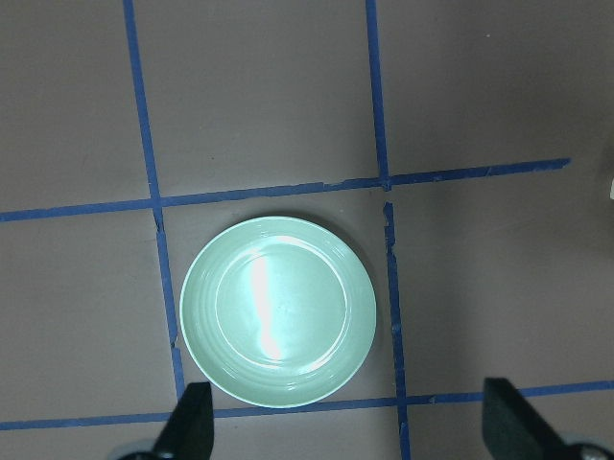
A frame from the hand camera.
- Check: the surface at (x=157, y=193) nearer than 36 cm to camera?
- no
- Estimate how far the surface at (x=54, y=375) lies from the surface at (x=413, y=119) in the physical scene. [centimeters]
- 48.6 cm
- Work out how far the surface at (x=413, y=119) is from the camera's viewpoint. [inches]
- 17.8 in
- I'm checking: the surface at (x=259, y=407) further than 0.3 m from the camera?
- yes
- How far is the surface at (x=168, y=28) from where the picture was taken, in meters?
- 0.449 m
